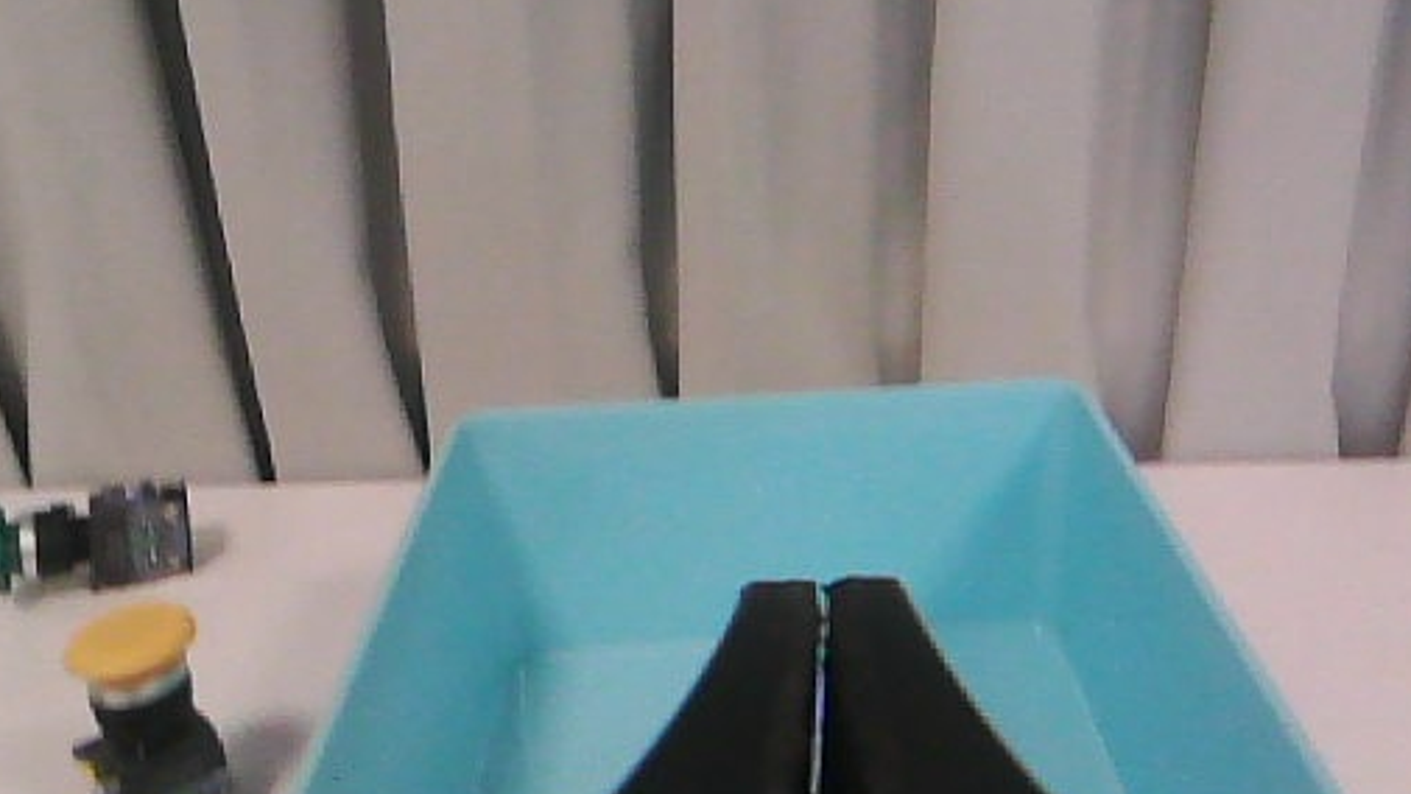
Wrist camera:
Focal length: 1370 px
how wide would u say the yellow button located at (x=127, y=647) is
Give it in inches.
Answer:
That'd be about 1.3 inches.
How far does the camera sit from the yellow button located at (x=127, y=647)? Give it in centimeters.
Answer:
The depth is 42.5 centimeters.
